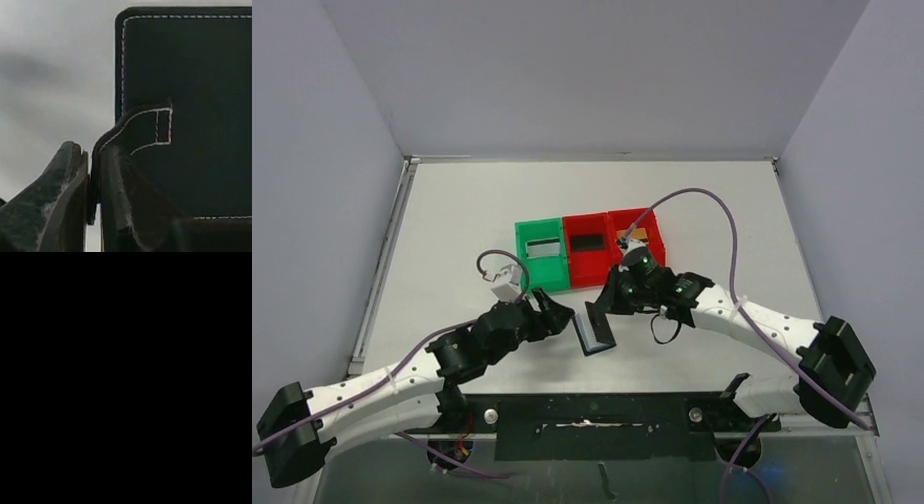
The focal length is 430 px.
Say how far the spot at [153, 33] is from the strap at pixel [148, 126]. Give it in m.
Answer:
0.047 m
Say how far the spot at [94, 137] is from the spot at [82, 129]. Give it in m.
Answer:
0.009 m
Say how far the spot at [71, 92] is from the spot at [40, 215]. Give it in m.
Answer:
0.184 m
